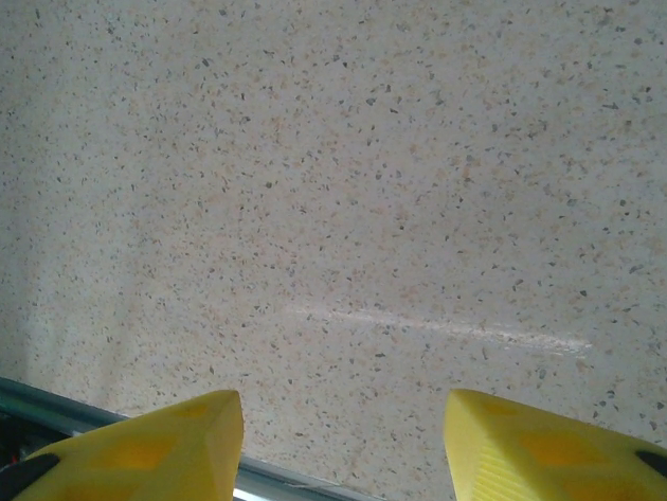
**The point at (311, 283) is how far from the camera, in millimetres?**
~232 mm.

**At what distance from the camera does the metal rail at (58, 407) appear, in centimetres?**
~37.9 cm.

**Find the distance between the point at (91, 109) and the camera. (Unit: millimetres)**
~268 mm.

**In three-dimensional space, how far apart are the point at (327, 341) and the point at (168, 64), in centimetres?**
~18.2 cm.

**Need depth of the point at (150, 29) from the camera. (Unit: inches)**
~9.2 in.

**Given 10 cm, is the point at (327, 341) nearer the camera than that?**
No.

